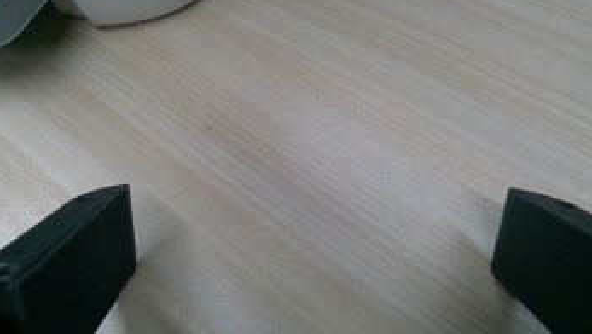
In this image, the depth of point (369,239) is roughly 0.106 m.
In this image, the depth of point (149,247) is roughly 0.103 m.
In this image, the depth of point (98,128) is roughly 0.120 m.
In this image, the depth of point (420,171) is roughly 0.116 m.
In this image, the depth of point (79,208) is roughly 0.069 m.
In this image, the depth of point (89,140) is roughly 0.118 m.
